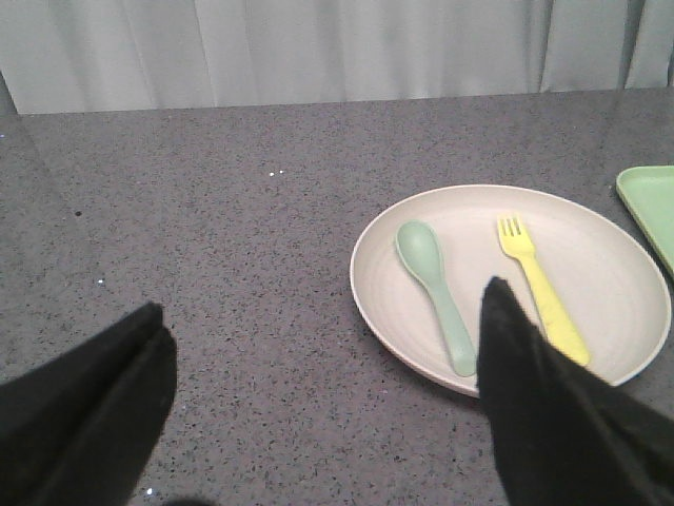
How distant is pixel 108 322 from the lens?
41.6 centimetres

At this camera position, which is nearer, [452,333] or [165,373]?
[165,373]

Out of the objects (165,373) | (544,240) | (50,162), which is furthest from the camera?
(50,162)

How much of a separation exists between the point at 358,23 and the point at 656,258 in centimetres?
42.5

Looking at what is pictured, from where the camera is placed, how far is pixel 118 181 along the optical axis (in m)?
0.585

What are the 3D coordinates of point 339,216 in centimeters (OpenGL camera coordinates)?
(0.2, 1.3, -50.6)

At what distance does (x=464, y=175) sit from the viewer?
1.802ft

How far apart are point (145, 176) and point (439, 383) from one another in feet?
1.371

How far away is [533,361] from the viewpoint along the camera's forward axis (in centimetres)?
8.8

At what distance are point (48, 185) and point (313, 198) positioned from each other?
30.7 cm

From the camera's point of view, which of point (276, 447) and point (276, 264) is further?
point (276, 264)

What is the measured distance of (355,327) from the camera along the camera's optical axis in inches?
15.58

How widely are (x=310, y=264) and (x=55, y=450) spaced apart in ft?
1.267

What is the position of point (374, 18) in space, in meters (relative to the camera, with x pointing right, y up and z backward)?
(0.045, 0.260, -0.640)

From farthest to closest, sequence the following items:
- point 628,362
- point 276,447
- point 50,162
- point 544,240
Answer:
point 50,162
point 544,240
point 628,362
point 276,447

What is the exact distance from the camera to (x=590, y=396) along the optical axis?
0.251 ft

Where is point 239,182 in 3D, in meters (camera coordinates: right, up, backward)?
(-0.108, 0.051, -0.568)

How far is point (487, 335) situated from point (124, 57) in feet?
2.305

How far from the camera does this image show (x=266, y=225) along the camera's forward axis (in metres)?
0.503

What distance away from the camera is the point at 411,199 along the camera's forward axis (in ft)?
1.525

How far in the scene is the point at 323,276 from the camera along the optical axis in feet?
1.448

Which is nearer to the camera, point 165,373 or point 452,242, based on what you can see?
point 165,373
